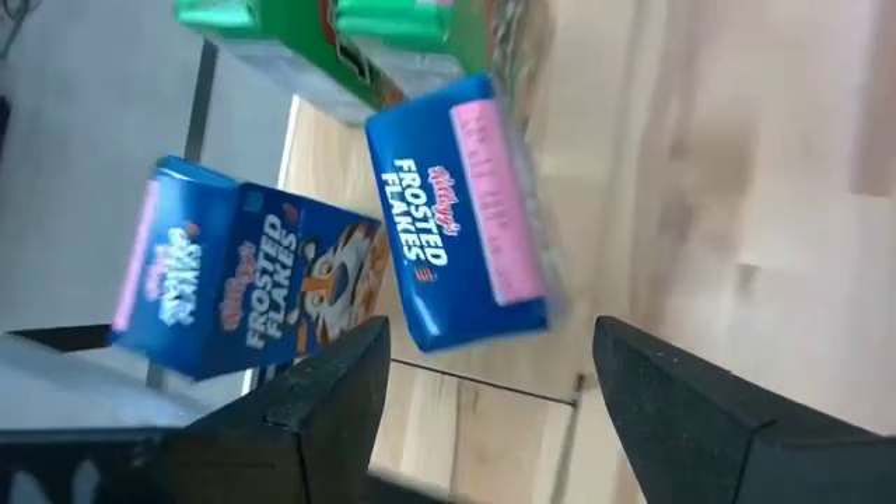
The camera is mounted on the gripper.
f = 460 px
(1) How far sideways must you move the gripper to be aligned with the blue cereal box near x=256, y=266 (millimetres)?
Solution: 83 to the left
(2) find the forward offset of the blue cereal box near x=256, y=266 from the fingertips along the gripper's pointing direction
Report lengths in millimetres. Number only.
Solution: 60
